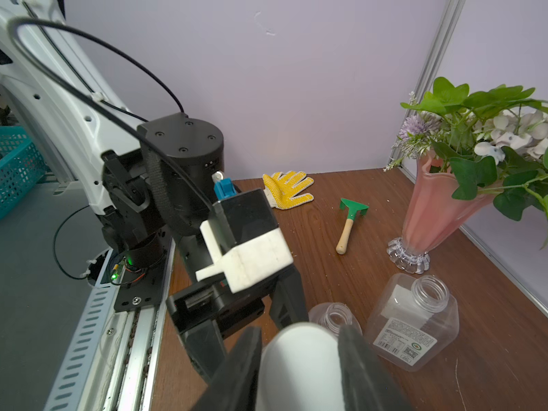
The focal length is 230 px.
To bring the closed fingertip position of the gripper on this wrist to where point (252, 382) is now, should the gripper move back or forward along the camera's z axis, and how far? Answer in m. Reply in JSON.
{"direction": "back", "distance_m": 0.019}

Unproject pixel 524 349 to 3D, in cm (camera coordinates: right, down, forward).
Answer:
(43.9, 23.6, 37.1)

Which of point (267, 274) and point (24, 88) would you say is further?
point (24, 88)

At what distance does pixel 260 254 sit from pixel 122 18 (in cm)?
60.6

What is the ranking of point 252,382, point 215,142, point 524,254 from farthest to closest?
point 524,254, point 215,142, point 252,382

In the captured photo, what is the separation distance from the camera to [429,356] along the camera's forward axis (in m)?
0.307

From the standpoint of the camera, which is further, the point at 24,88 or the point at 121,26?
the point at 121,26

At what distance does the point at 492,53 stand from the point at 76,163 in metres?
0.819

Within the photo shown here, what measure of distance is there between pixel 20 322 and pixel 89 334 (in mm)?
120

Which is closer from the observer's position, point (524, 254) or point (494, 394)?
point (494, 394)

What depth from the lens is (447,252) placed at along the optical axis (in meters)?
0.527

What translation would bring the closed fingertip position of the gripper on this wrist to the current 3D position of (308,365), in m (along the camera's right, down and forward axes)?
(0.005, 0.002, -0.013)

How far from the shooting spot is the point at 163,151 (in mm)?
185

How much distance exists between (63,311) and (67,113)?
33.2 cm

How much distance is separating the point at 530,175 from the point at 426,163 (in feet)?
0.393

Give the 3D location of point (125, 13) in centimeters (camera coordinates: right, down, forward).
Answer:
(-29.9, -36.2, 49.3)

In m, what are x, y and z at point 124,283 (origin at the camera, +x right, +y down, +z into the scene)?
(-0.273, 0.134, 0.442)

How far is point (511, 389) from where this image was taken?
0.329 m

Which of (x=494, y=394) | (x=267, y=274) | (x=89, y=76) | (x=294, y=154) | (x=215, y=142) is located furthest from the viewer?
(x=294, y=154)

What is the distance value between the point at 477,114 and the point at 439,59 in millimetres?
446

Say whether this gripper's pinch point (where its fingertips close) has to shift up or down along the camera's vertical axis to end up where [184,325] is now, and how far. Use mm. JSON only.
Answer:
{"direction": "down", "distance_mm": 31}

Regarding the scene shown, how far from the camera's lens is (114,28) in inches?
19.81

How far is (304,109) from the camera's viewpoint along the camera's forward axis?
25.97 inches

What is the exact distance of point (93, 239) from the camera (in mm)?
537

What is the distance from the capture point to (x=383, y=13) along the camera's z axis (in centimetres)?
55.5

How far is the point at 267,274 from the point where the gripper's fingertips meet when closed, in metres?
0.044

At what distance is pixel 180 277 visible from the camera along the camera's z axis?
18.40 inches
